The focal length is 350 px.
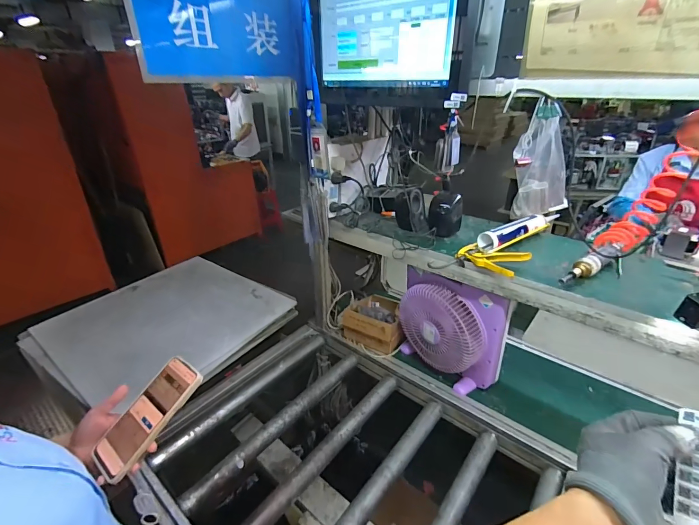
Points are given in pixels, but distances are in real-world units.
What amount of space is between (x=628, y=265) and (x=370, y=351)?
2.400 feet

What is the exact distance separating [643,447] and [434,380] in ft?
2.582

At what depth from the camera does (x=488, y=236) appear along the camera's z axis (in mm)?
849

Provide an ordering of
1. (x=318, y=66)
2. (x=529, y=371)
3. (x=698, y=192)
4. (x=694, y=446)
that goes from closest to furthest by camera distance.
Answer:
(x=694, y=446)
(x=318, y=66)
(x=529, y=371)
(x=698, y=192)

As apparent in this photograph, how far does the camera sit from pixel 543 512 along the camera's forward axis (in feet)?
0.896

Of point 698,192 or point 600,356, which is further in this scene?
point 698,192

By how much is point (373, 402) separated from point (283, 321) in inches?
15.87

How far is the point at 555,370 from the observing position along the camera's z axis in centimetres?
105.2

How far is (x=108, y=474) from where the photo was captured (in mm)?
442

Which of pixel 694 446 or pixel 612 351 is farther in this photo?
pixel 612 351

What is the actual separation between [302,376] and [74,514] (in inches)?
45.61

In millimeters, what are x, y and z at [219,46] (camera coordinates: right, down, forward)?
(-279, -462, 754)

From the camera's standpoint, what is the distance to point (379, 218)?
1043 mm

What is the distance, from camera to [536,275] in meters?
0.764

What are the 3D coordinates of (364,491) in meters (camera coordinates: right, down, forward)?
(0.032, 0.492, 0.759)

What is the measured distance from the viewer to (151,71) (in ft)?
2.174

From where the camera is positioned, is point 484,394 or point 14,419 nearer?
point 484,394

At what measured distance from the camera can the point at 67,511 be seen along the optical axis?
0.359 meters

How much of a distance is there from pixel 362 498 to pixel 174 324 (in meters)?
0.708

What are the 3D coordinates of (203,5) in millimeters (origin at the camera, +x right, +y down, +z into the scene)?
(-291, -513, 704)

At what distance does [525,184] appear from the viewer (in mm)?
993

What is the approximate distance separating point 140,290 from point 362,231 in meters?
0.773

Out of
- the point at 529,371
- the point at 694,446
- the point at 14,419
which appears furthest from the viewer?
the point at 14,419
